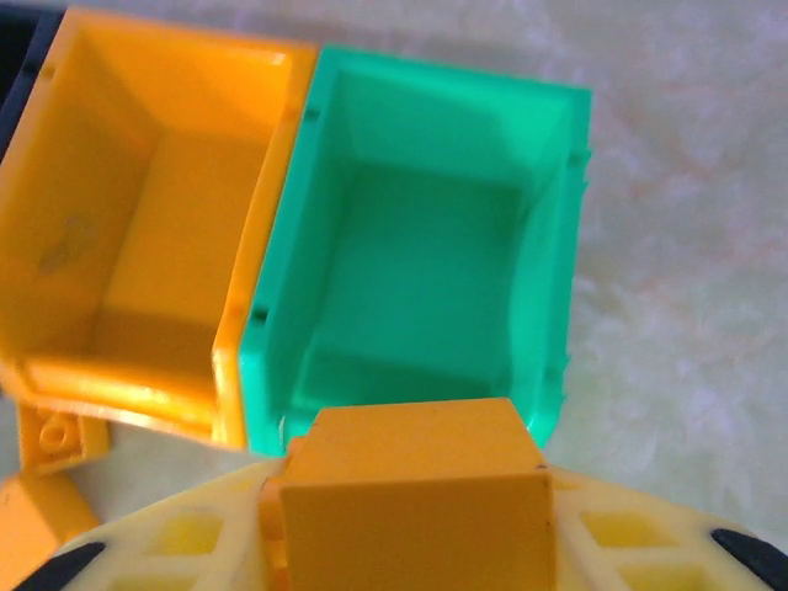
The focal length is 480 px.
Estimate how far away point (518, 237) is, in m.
0.259
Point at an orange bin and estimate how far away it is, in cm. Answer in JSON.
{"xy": [143, 169], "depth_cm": 27.8}
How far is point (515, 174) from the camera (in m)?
0.266
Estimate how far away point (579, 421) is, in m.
0.248
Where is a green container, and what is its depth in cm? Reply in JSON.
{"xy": [414, 283], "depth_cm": 26.3}
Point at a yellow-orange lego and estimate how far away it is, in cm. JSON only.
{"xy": [427, 495], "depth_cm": 6.4}
